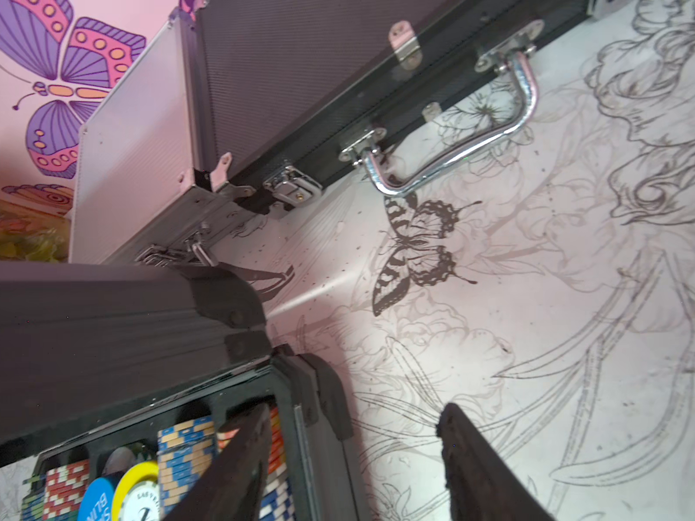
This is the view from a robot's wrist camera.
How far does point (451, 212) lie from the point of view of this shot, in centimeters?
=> about 18.1cm
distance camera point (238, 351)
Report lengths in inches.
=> about 5.9in
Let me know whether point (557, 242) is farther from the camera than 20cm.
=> no
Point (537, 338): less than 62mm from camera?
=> no
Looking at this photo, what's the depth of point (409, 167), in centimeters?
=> about 20.1cm
